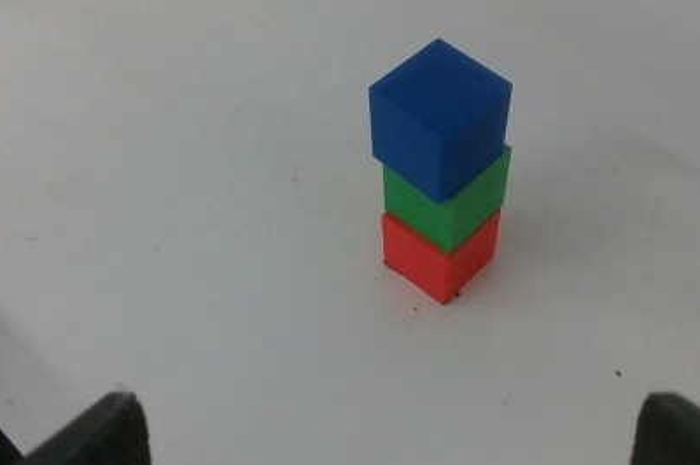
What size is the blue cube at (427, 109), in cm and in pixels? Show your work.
Actual size ≈ 6.9 cm
Edge pixels: (384, 77), (494, 159)
Size in pixels = sqrt((494 - 384)^2 + (159 - 77)^2) = 137 px
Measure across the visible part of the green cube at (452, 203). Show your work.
Actual size ≈ 6.2 cm
Edge pixels: (392, 215), (502, 195)
Size in pixels = sqrt((502 - 392)^2 + (215 - 195)^2) = 112 px
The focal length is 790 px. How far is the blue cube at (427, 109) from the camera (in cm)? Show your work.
Depth = focal length * actual size / size in pixels = 790 * 6.9 / 137 = 39.8 cm
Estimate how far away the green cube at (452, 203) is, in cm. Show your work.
Depth = focal length * actual size / size in pixels = 790 * 6.2 / 112 = 43.7 cm
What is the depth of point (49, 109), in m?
0.59
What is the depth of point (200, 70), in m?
0.60
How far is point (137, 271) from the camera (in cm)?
50.9
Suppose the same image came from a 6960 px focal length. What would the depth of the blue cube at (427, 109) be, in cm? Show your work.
Depth = focal length * actual size / size in pixels = 6960 * 6.9 / 137 = 350.5 cm
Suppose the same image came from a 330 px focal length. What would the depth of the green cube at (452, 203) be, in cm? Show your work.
Depth = focal length * actual size / size in pixels = 330 * 6.2 / 112 = 18.3 cm
